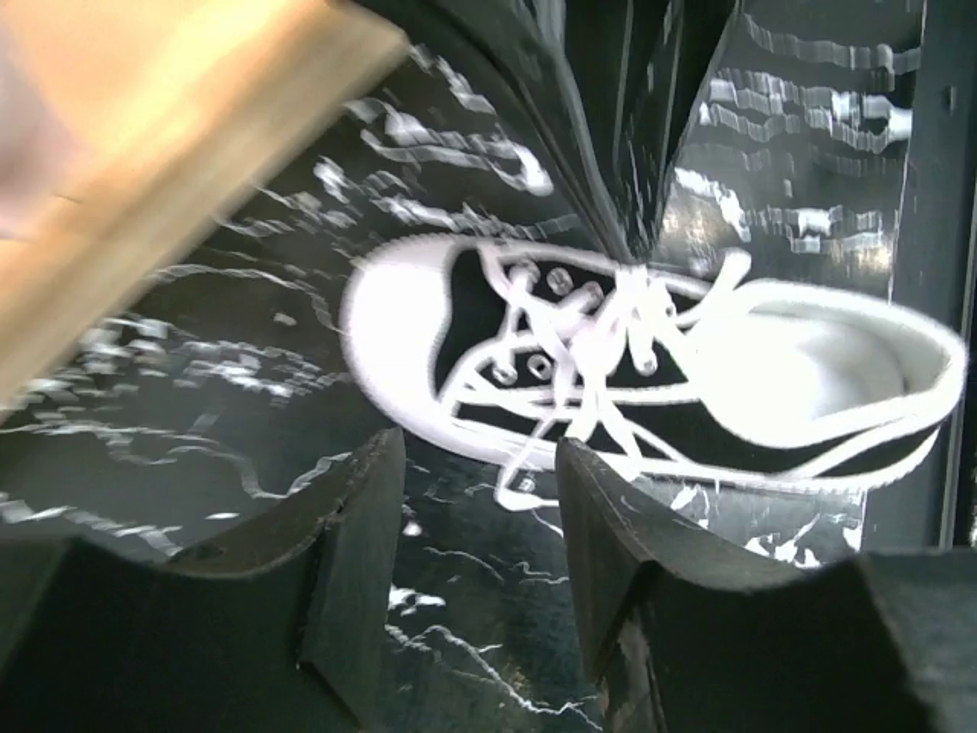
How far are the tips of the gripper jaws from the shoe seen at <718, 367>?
~10.2 centimeters.
